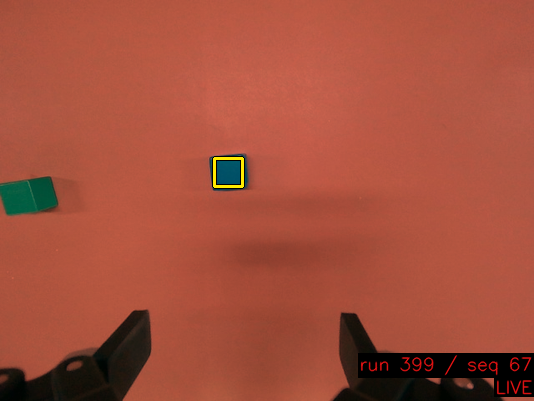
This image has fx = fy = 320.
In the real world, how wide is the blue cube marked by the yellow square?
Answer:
About 55 mm
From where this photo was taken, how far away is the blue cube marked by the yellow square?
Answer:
About 473 mm
